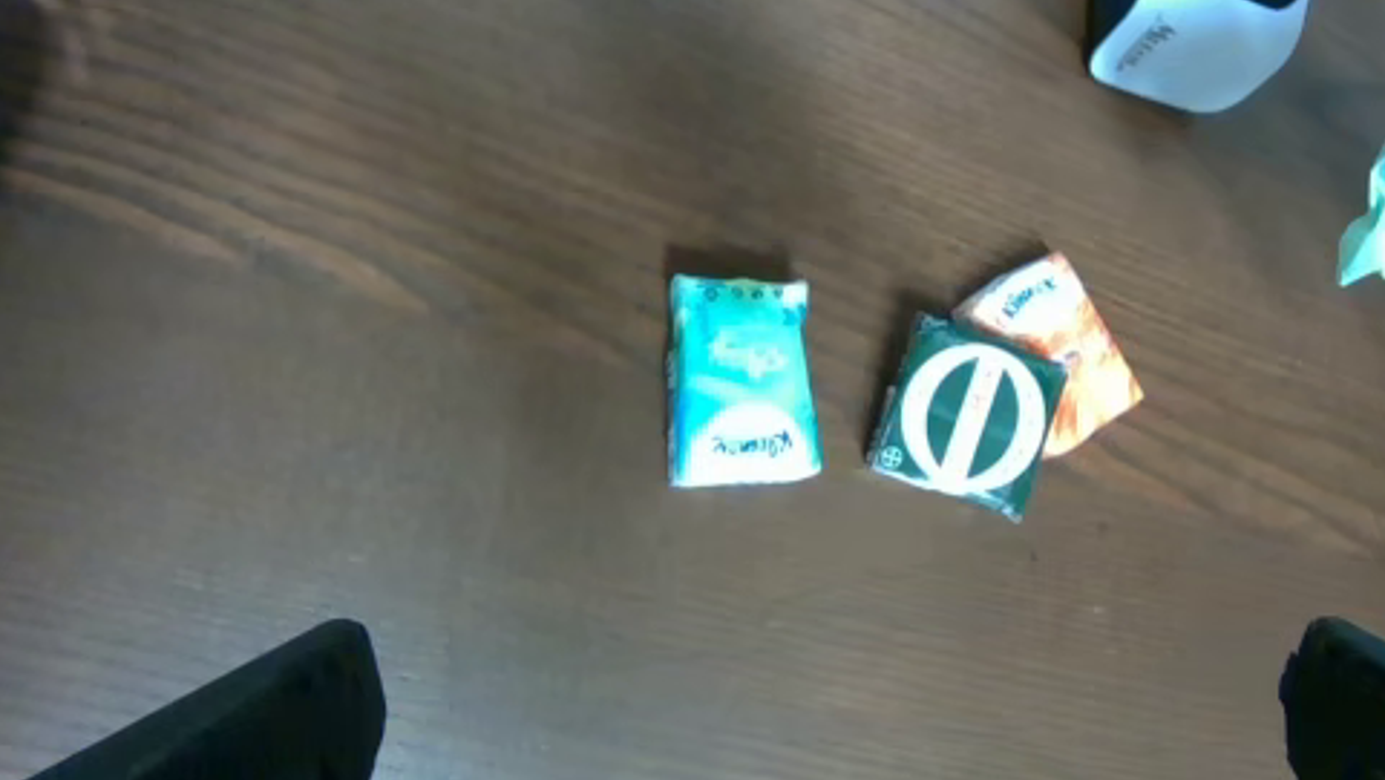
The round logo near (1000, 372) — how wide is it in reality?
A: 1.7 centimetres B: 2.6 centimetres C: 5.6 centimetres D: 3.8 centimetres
C
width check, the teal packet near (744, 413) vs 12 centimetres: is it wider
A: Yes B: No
B
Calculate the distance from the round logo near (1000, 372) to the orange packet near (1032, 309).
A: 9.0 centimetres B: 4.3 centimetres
B
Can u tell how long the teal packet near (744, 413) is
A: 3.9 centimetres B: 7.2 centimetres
B
